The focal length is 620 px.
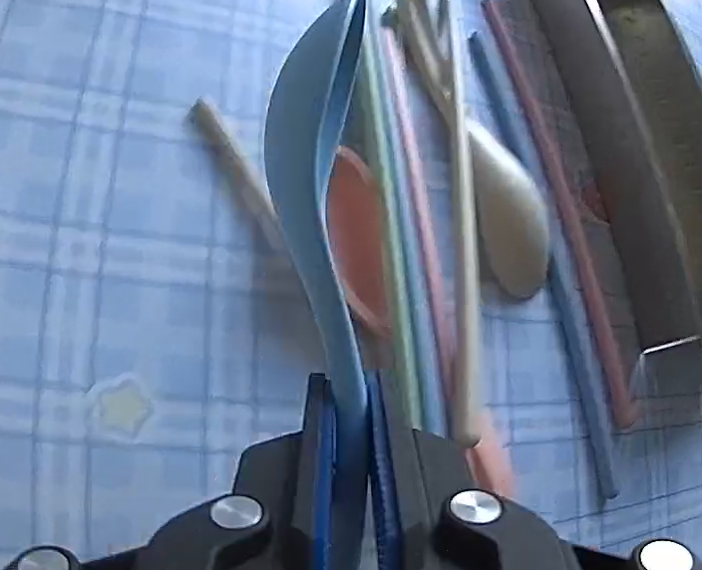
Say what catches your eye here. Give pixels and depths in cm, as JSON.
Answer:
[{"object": "blue spoon", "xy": [309, 142], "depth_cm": 11.5}, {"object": "tray", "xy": [625, 142], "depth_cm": 27.2}]

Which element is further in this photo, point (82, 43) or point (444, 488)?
point (82, 43)

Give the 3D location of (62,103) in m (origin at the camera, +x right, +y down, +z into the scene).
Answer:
(-0.098, -0.061, 0.186)

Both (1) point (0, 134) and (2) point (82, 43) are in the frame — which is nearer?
(1) point (0, 134)

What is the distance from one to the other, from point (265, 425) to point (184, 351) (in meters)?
0.034

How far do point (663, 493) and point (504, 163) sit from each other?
0.180 meters

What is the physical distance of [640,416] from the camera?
10.59 inches

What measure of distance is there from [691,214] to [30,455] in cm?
34.7

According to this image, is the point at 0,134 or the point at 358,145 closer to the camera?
the point at 0,134

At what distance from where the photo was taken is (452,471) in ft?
0.296

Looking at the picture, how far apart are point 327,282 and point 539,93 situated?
233 mm

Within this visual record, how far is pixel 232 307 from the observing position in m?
0.196

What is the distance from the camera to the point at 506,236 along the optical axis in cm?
24.3

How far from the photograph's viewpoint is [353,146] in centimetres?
22.9

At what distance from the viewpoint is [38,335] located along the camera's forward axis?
0.545 ft

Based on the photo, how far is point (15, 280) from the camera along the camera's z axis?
16.6cm

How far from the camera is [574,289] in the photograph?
10.59 inches

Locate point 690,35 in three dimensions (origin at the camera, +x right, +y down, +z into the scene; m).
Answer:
(0.279, -0.199, 0.417)
